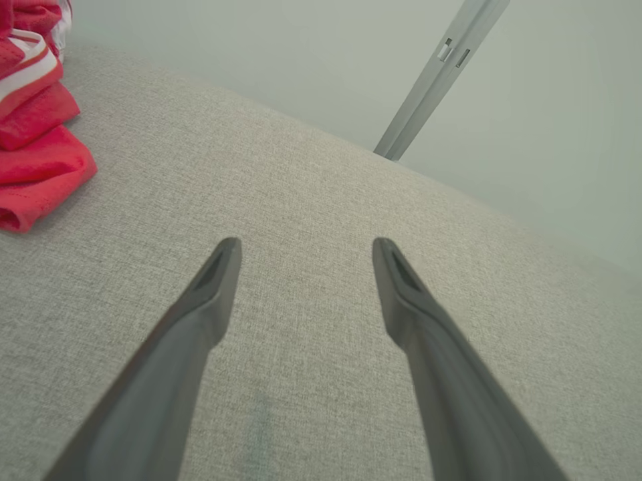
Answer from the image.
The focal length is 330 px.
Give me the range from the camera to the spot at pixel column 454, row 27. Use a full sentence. The distance from the camera to the spot at pixel column 454, row 27 is 58.5 centimeters.
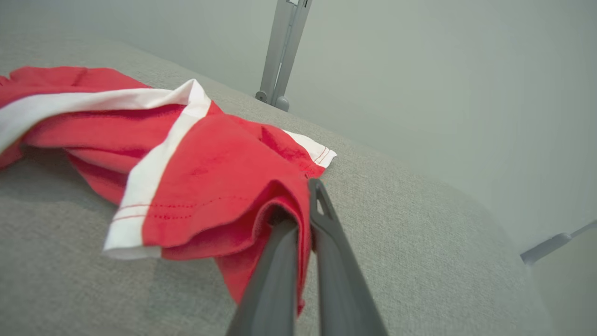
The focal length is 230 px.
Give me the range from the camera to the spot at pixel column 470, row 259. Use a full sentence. The distance from the camera to the spot at pixel column 470, row 259 is 25.6 centimeters.
